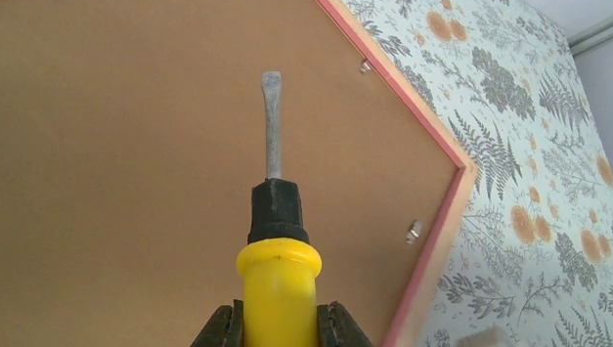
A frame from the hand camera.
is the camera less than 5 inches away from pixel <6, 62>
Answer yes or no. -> no
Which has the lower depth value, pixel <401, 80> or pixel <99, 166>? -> pixel <99, 166>
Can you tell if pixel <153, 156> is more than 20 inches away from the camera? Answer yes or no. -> no
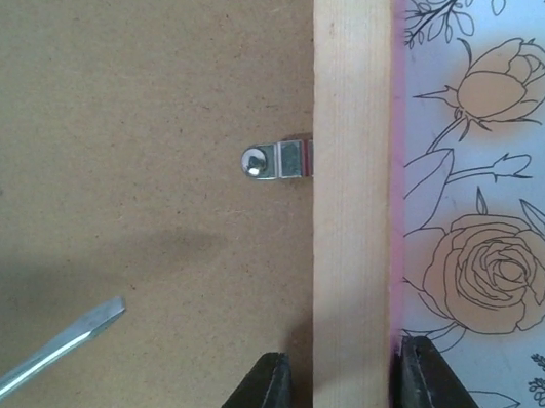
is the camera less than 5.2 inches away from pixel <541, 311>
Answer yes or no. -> yes
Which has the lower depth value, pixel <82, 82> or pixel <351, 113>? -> pixel <351, 113>
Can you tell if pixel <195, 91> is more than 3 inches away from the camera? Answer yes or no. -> yes
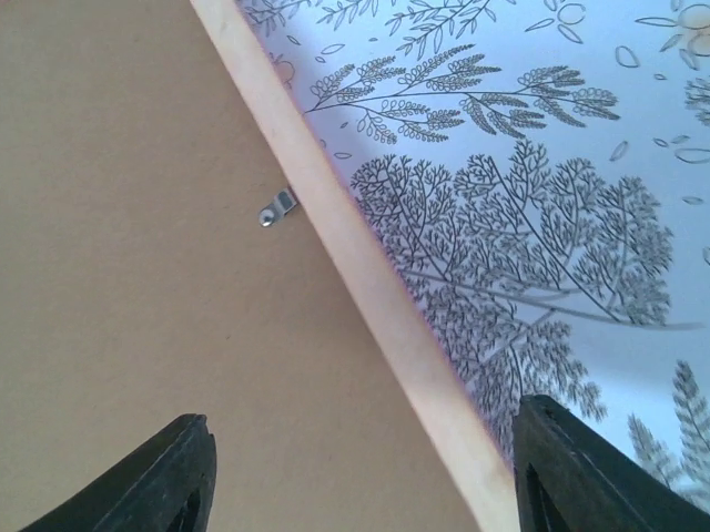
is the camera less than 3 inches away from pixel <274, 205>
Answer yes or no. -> no
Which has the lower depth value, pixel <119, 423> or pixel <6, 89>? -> pixel <119, 423>
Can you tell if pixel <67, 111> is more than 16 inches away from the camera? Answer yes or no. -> no
